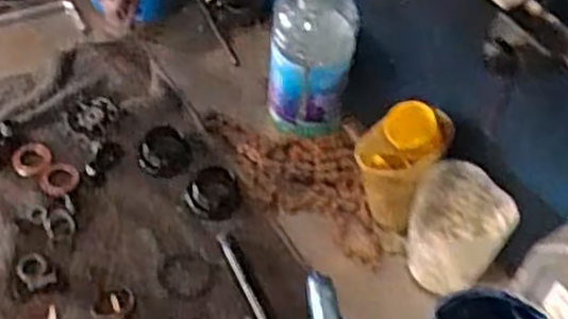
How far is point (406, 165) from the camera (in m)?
0.63
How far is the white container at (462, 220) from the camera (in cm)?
63.1
